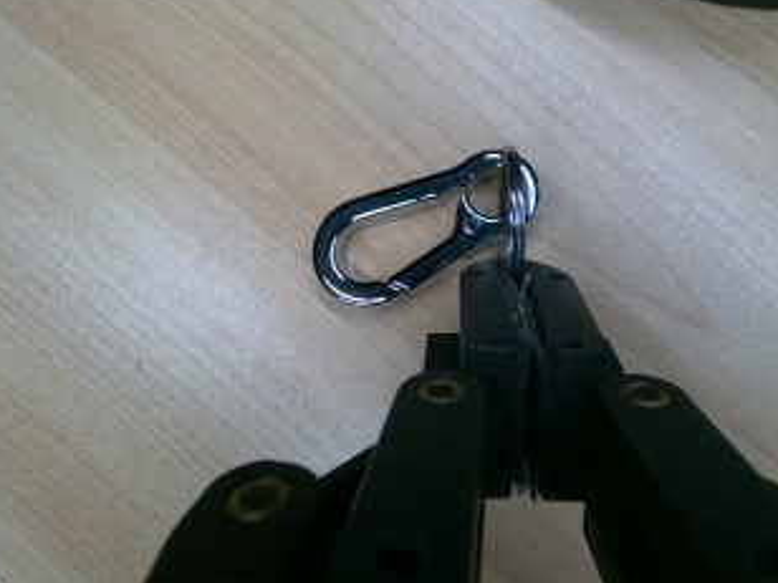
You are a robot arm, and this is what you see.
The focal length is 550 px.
How far from the camera would you say the silver carabiner clip is? Tell me briefly. 11.0 cm, roughly.
what length is the silver carabiner clip
Tell me briefly. It's 4.9 cm long.
Does the silver carabiner clip fit in 4 cm of space side to side? Reply YES or NO. YES
